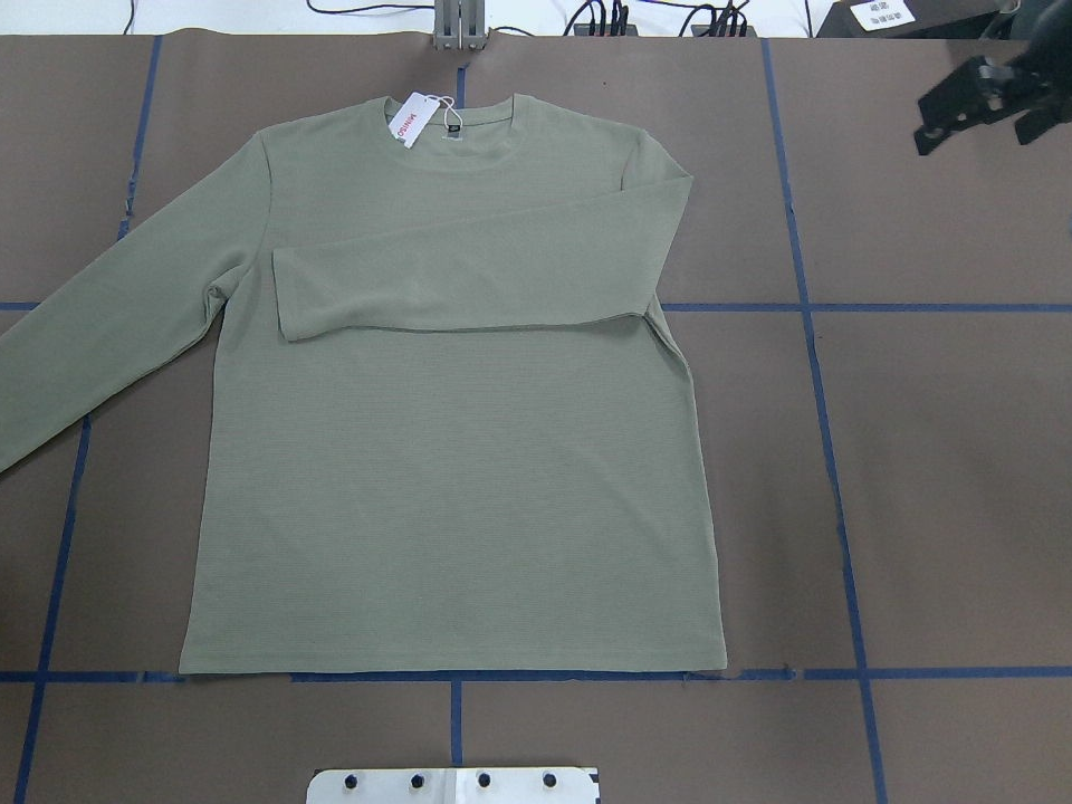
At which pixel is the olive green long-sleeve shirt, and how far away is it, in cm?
(523, 322), 88.8 cm
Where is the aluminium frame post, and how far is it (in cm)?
(460, 25), 99.0 cm
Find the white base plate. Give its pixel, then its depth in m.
(465, 784), 0.704 m
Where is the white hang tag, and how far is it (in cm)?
(415, 114), 98.4 cm
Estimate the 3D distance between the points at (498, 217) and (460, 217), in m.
0.045
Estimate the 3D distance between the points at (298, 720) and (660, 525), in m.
0.404
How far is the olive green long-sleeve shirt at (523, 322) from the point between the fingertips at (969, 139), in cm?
44.8
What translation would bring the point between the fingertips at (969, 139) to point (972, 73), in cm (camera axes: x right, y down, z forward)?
-6.1, -1.3, -10.0
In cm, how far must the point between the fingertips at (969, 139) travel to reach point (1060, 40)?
13.7
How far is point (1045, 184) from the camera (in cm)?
97.5
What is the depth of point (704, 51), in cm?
103.3
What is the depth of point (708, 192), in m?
0.961
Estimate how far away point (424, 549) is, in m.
0.797
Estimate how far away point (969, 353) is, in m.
0.889
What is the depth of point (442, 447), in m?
0.835
